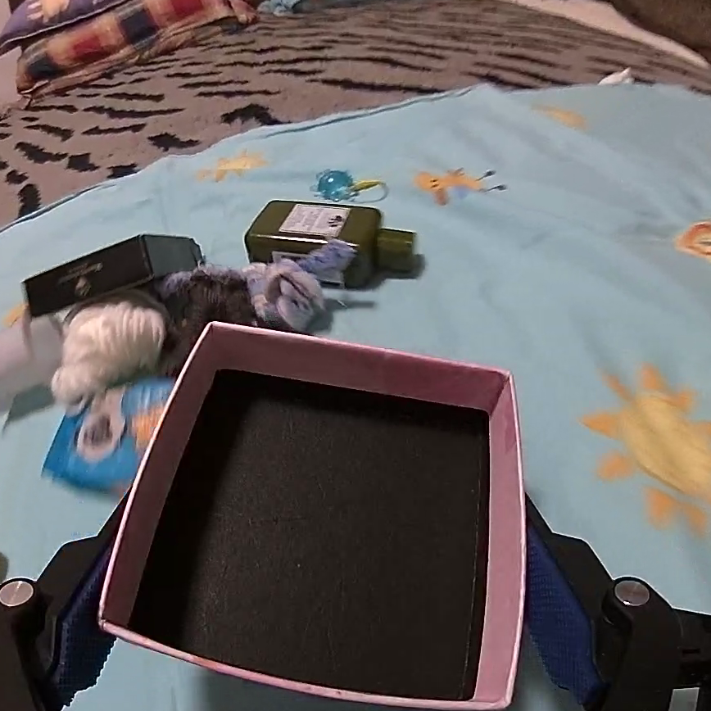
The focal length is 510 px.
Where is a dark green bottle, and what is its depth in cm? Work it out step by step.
Position in the image: (286, 228)
Endpoints: (245, 236), (414, 251)
Apparent span = sqrt((414 - 245)^2 + (251 - 236)^2) = 170 px
Actual span ≈ 8.3 cm
Depth = focal length * actual span / apparent span = 510 * 8.3 / 170 = 24.9 cm
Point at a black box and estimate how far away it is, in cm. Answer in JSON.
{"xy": [145, 258], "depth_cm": 21.1}
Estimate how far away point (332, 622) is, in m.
0.093
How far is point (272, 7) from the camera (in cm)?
123.8
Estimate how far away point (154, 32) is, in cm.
109.1
